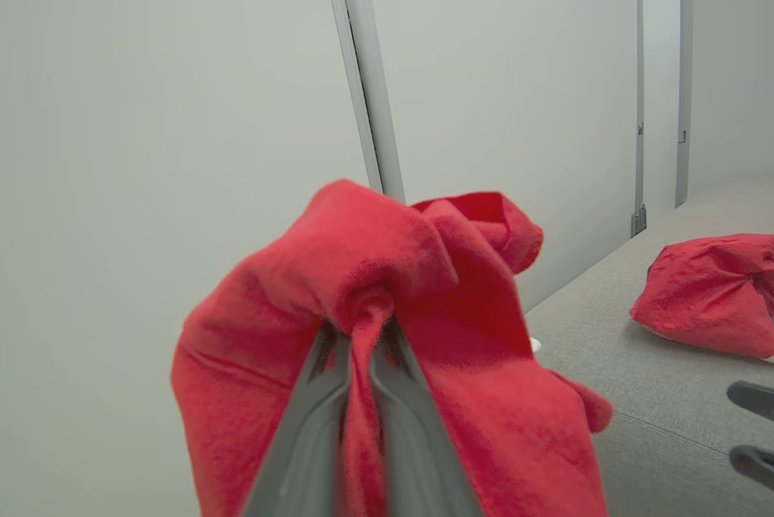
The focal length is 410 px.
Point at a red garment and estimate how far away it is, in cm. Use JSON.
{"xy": [723, 279], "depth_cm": 42.3}
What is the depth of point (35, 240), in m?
0.432
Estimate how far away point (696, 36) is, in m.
1.142
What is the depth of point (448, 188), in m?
0.824
